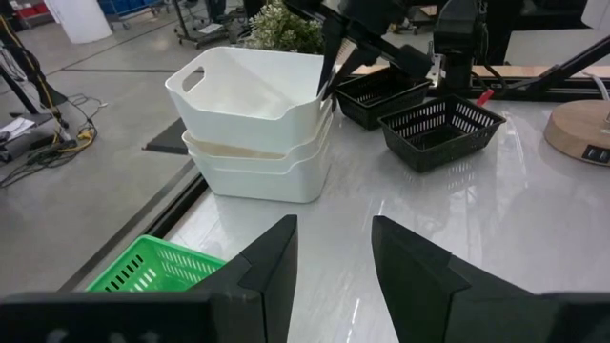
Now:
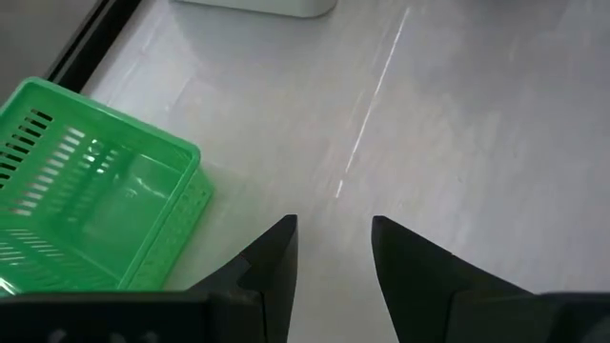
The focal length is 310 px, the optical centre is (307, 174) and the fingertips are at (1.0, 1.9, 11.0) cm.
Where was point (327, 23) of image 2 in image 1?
[317, 205]
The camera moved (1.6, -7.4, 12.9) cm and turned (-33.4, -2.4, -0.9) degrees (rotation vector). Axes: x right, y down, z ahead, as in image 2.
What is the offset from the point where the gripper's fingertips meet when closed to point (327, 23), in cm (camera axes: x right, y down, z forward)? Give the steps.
Match in image 1: (317, 205)
Lens distortion: small, but the shift is too small to rely on once the turn is undone
Depth by eye ≈ 26.5 cm
Right of the camera = (x - centre x) * depth / focal length = (327 - 307) * 26.5 / 310 = 1.7 cm
Down from the camera = (y - centre y) * depth / focal length = (23 - 174) * 26.5 / 310 = -12.9 cm
Offset = (right, down, depth) - fingertips = (1.7, -12.9, 26.5) - (1.0, 1.9, 11.0) = (0.7, -14.8, 15.5) cm
Would closing now pinch that exact spot? no
